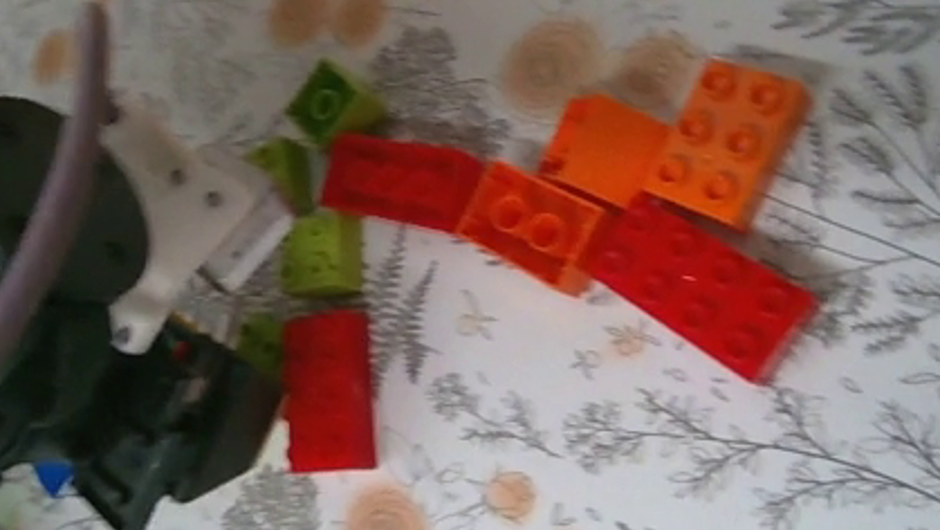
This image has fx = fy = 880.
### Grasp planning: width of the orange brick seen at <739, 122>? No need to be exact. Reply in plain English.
About 3 cm.

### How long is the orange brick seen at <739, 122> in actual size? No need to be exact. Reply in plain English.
I make the orange brick seen at <739, 122> about 5 cm.

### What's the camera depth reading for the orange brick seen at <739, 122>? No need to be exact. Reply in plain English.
I'd say 27 cm.

